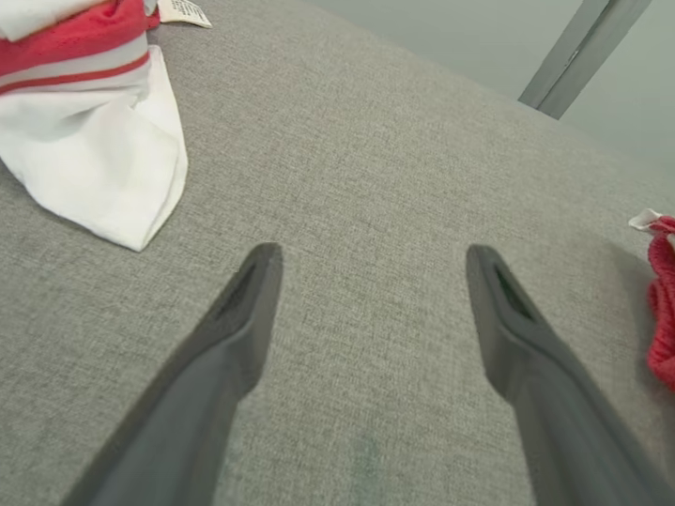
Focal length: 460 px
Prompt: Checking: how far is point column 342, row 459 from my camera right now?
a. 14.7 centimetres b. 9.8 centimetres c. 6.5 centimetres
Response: a

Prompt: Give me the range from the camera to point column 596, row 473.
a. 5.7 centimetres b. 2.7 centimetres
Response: a

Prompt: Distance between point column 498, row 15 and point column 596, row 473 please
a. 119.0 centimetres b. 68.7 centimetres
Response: b

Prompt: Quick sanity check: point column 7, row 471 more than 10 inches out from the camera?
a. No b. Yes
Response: a

